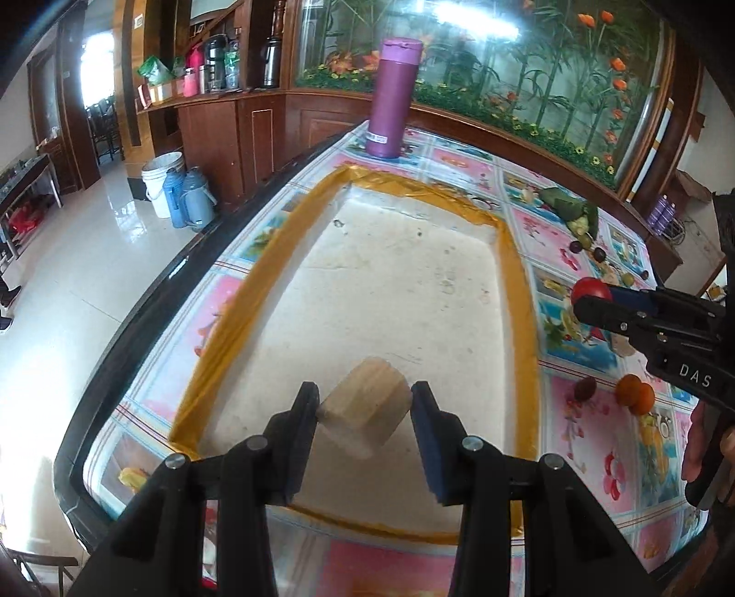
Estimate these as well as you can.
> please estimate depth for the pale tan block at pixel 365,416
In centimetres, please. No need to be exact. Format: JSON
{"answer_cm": 10}
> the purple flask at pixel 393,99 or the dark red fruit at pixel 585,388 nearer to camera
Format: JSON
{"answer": "dark red fruit"}
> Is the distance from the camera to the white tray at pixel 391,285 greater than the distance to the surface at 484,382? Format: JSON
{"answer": true}
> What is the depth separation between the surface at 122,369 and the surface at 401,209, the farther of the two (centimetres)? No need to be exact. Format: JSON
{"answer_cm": 14}
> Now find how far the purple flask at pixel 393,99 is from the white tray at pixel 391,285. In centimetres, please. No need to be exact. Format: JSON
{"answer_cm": 33}
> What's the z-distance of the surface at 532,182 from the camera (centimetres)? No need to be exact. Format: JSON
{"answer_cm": 46}
